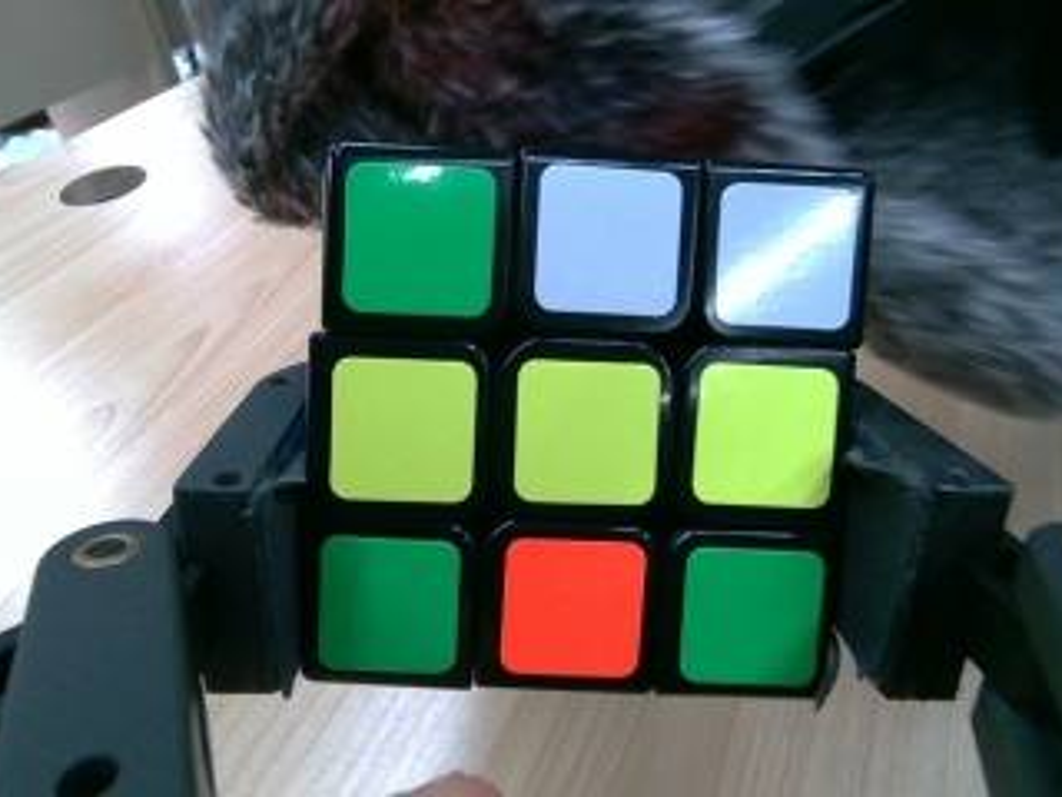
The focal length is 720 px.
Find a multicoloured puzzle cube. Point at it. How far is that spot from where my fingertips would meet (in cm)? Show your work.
Where the fingertips would meet: at (542, 439), depth ≈ 11.2 cm
Multicoloured puzzle cube: at (582, 376), depth ≈ 7.5 cm
Forward = object depth - fingertip depth = 7.5 - 11.2 = -3.7 cm
Right of the fingertips ≈ 0.1 cm
Down from the fingertips ≈ -0.9 cm
Distance = √(forward² + right² + down²) = √((-3.7)² + 0.1² + (-0.9)²) = 3.8 cm
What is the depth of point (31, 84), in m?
1.461
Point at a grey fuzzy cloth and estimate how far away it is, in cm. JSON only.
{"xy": [675, 91], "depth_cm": 9.9}
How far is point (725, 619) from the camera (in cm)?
8.1
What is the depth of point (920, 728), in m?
0.158
